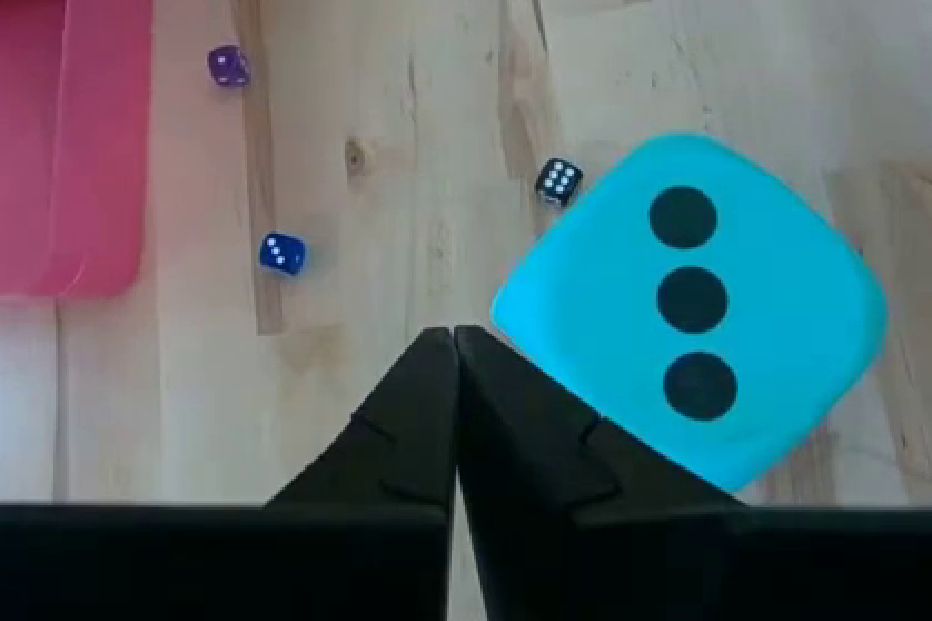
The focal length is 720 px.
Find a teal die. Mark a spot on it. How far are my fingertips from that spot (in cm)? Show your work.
Where the fingertips would meet: at (455, 353), depth ≈ 11.0 cm
Teal die: at (692, 310), depth ≈ 18.1 cm
Ahead = object depth - fingertip depth = 18.1 - 11.0 = 7.1 cm
Right of the fingertips ≈ 6.6 cm
Down from the fingertips ≈ 0.2 cm
Distance = sqrt(ahead^2 + right^2 + down^2) = sqrt(7.1^2 + 6.6^2 + 0.2^2) = 9.7 cm
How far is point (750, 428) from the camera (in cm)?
17.2
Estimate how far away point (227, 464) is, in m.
0.282
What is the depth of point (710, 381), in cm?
17.6
